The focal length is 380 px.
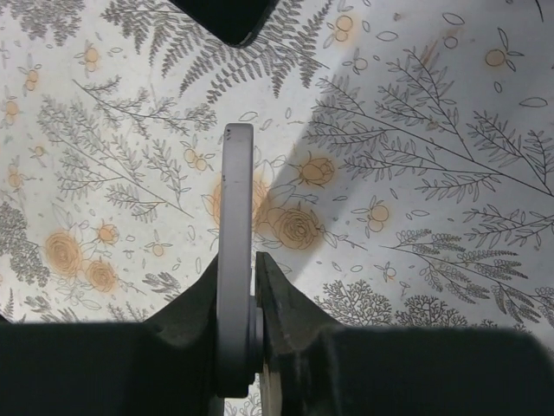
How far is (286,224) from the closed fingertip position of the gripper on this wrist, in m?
0.098

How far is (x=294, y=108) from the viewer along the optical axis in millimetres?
229

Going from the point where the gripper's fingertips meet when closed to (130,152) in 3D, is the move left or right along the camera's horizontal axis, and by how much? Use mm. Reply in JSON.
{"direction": "left", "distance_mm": 95}

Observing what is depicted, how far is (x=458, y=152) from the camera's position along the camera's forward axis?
21.0 centimetres

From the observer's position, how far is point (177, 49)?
24.2cm

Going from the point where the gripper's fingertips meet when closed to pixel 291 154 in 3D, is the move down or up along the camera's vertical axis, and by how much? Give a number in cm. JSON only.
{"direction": "up", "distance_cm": 5.3}

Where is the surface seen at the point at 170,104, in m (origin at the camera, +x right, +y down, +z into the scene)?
(-0.073, -0.071, 0.251)

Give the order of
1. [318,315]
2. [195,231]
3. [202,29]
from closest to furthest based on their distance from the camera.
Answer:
1. [318,315]
2. [202,29]
3. [195,231]

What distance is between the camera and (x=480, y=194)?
0.691 feet

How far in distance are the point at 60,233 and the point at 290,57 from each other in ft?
0.768

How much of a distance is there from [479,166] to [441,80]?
0.165 feet

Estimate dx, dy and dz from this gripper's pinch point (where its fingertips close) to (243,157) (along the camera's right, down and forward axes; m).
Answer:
(0.005, -0.033, -0.056)

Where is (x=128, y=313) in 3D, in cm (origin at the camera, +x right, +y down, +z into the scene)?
(-12.2, 8.6, 29.7)

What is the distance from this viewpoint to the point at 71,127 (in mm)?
278

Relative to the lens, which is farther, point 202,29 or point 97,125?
point 97,125

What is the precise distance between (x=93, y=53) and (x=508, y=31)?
0.840 feet

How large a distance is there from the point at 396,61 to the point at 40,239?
0.308m

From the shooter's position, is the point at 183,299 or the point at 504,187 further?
the point at 504,187

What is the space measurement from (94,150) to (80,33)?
84 millimetres

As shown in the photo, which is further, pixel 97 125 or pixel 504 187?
pixel 97 125

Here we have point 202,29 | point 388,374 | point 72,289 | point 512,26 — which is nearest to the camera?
point 388,374

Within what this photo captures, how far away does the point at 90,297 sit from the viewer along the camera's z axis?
1.003ft

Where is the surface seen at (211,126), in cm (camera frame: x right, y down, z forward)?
(-4.4, -5.4, 24.6)

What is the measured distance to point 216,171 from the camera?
251mm

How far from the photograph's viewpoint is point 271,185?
0.242m

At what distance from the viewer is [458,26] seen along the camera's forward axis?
199mm

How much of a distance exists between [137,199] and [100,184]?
0.035 meters
